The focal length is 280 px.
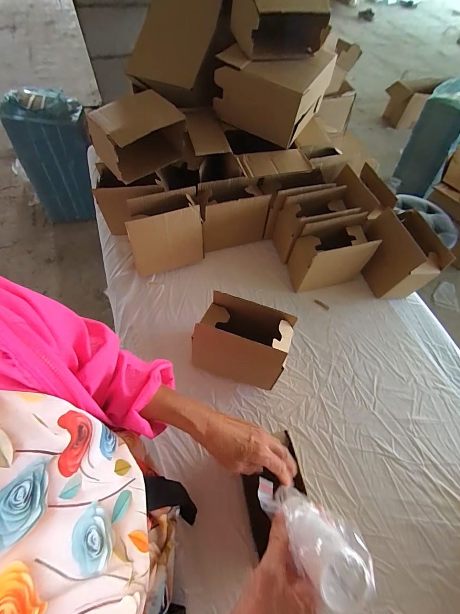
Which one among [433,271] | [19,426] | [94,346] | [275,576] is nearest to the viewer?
[19,426]

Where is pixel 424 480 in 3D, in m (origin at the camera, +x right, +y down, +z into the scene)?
(0.374, 0.334, 0.554)

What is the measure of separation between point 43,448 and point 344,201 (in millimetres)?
825

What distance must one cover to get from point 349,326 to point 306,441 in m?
0.30

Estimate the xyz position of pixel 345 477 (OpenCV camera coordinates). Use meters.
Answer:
(0.217, 0.321, 0.542)

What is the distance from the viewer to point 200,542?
0.49 metres

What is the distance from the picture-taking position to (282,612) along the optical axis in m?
0.26

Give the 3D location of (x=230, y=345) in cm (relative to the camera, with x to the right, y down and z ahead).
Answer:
(0.0, 7.0, 51.2)

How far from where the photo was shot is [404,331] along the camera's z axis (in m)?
0.72

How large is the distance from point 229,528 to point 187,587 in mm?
97

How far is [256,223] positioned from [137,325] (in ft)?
1.39

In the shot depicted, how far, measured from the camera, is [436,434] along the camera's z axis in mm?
601

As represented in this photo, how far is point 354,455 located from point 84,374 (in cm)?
52.7

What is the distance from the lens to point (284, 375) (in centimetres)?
64.3

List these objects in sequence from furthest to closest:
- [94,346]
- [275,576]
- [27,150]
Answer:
[27,150] > [94,346] > [275,576]

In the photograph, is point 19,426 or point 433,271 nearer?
point 19,426

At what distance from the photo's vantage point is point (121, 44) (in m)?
0.95

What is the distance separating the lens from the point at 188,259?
0.75 m

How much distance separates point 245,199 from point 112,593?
67.9 centimetres

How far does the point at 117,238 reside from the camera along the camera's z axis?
2.621 ft

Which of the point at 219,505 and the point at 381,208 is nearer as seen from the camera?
the point at 219,505

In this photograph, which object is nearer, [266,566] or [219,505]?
[266,566]

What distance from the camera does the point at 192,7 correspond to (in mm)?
747
